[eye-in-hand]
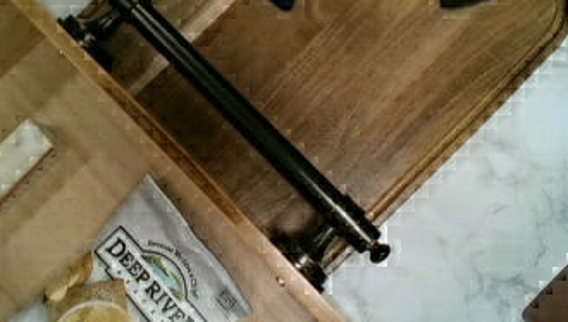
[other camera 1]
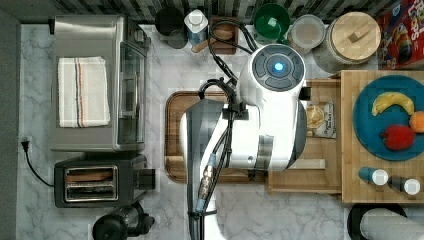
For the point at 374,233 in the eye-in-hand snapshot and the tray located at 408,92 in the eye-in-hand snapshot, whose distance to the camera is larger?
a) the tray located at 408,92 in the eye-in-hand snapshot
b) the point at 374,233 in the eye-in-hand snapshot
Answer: a
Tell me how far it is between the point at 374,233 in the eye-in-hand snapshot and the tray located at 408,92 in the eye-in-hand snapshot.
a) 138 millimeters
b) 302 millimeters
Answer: a
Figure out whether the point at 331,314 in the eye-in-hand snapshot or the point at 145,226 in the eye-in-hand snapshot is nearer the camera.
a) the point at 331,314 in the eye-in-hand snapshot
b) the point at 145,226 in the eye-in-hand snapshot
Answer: a
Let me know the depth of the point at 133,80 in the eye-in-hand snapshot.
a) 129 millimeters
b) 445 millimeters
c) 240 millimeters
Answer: b
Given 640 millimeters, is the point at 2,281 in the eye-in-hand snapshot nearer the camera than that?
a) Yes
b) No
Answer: a
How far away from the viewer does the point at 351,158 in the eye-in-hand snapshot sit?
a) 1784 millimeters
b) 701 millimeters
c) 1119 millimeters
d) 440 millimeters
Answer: d
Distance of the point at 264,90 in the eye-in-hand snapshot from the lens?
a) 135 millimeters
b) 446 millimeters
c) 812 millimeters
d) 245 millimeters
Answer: b
